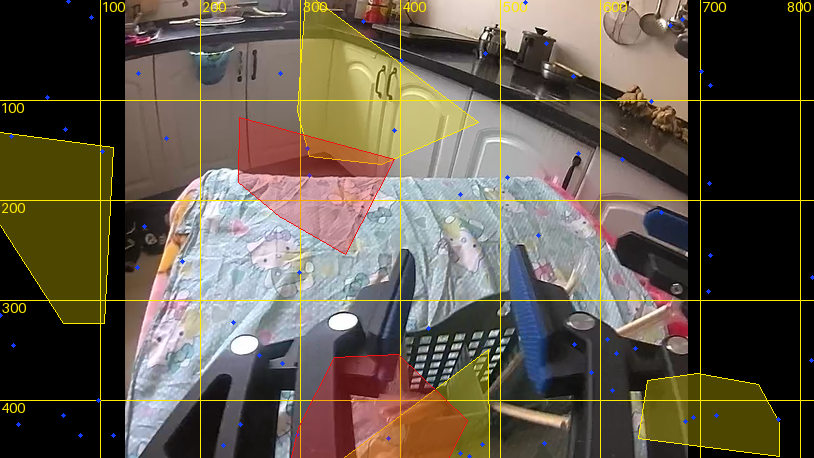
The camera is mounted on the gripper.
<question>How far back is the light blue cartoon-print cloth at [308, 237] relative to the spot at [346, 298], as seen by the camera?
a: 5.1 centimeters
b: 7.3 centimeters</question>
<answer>b</answer>
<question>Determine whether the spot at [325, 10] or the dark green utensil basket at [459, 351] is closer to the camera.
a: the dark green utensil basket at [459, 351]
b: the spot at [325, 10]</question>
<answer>a</answer>
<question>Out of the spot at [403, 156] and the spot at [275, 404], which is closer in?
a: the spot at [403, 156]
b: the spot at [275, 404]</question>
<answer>b</answer>
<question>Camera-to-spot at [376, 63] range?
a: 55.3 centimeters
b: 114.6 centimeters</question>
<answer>b</answer>
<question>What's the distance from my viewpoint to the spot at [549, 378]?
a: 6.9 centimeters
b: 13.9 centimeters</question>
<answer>a</answer>
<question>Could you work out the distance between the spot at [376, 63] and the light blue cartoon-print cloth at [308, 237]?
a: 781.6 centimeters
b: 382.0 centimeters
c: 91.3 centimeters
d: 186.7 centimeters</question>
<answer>c</answer>
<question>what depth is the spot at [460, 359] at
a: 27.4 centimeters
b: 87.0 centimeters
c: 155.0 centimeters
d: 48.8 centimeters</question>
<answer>a</answer>
